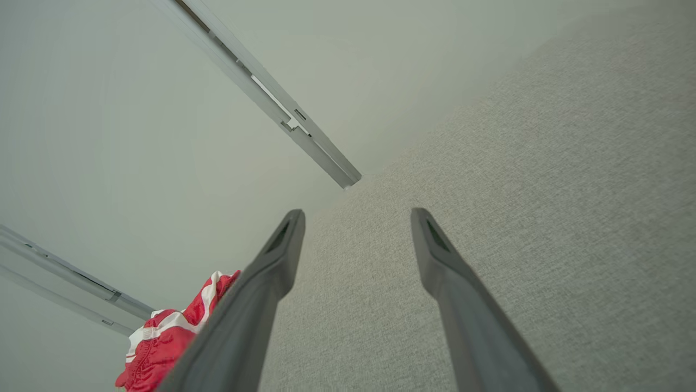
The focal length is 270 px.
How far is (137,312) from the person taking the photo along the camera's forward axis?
1.067m

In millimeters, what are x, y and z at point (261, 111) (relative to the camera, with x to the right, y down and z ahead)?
(-229, -222, 708)

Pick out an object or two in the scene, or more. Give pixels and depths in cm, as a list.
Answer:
- garment (169,335): 44.7 cm

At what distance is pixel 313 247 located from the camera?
0.402 metres

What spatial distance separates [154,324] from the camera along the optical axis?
46.7 cm

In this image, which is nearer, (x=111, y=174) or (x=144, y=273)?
(x=111, y=174)

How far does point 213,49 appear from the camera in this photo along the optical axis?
633 millimetres

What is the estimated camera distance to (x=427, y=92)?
0.681 meters

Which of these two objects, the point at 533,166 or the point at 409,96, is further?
the point at 409,96

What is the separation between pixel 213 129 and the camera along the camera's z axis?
28.73 inches

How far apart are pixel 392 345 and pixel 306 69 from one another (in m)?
0.625

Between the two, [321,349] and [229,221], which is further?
[229,221]

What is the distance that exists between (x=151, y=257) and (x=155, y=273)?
0.283ft

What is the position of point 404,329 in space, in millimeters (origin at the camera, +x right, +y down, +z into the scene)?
(46, 108, 214)

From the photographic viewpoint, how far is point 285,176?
0.807 metres

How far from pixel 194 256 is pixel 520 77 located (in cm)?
106.5

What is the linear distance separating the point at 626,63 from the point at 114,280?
1487 mm

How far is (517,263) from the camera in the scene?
19.0 centimetres
